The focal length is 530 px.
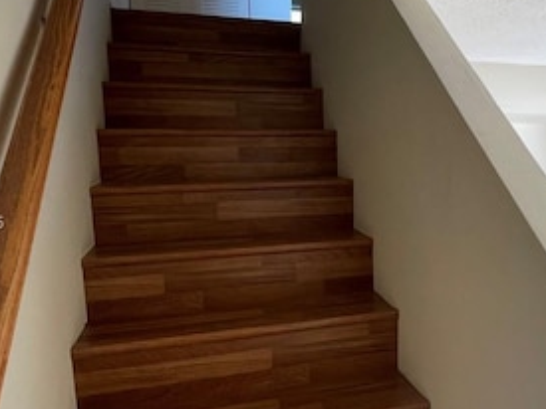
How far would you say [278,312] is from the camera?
175 centimetres

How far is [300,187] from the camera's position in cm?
207

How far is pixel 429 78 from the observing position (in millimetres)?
1392

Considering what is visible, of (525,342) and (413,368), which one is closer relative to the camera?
(525,342)

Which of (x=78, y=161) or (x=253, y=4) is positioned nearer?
(x=78, y=161)

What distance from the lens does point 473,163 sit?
3.89 feet

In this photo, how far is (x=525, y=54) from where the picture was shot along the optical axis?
2881 mm

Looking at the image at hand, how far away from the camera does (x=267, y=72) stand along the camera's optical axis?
2.70 metres

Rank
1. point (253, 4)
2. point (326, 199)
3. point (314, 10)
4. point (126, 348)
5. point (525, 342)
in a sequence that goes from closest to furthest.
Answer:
point (525, 342), point (126, 348), point (326, 199), point (314, 10), point (253, 4)

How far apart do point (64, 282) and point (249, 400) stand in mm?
599

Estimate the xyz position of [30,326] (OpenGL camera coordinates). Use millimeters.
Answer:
(-470, -252, -1208)

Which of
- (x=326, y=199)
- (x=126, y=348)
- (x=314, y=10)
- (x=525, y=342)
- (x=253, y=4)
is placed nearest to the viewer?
(x=525, y=342)

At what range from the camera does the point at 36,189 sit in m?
0.99

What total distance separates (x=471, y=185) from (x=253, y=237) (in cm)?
98

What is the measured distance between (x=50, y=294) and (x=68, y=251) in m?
0.23

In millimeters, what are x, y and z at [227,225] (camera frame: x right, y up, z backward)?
(-140, -79, -2024)

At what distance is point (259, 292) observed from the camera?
71.7 inches

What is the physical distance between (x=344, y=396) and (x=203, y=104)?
1407 mm

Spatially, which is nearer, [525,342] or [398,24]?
[525,342]

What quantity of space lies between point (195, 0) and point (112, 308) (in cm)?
260

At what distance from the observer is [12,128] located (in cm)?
116

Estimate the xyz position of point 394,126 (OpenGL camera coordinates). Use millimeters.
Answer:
(398, 249, -1660)

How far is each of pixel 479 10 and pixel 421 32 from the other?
0.72 metres
